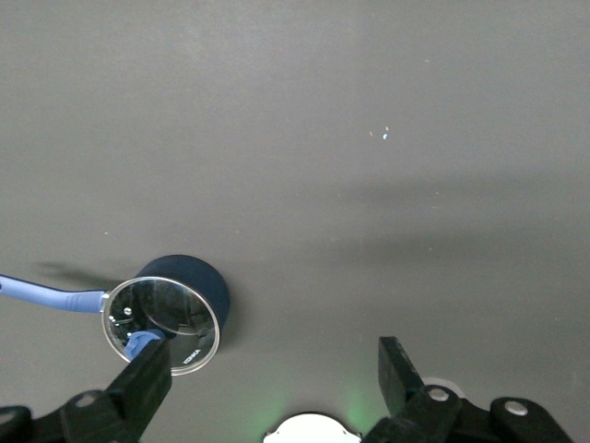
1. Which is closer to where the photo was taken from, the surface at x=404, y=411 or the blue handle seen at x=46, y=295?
surface at x=404, y=411
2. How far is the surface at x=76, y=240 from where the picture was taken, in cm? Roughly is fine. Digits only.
56
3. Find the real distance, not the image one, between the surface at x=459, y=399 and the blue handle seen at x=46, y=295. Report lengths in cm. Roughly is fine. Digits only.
56
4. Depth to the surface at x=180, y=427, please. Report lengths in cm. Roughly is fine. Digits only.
68
